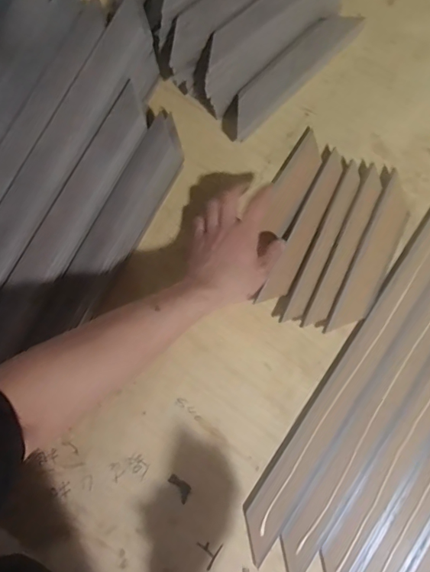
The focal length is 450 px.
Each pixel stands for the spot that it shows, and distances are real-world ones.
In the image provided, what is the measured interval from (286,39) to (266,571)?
25.58 inches

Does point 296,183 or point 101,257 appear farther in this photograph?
point 296,183

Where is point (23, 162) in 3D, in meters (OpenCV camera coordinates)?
(-0.228, -0.146, 0.517)

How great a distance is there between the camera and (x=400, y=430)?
53.9 centimetres

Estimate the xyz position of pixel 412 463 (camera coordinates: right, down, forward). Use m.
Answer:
(0.230, 0.207, 0.534)

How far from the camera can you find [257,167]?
1.965 ft

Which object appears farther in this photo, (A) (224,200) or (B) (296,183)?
(B) (296,183)

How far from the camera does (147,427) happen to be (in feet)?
1.83

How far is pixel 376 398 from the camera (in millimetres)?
544

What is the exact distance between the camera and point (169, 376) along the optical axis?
0.56 metres

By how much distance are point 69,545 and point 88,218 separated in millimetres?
392

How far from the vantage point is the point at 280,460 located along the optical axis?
0.54 meters

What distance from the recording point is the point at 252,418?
0.56 metres

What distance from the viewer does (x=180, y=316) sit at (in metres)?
0.46

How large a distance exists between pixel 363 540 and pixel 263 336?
0.838 feet

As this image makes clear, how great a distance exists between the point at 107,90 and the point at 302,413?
45.9 centimetres

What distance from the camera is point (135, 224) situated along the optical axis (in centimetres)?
54.8

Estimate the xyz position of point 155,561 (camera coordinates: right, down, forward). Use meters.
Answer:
(-0.071, 0.329, 0.536)

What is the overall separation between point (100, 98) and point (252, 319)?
33.0 cm

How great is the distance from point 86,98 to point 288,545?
0.58m
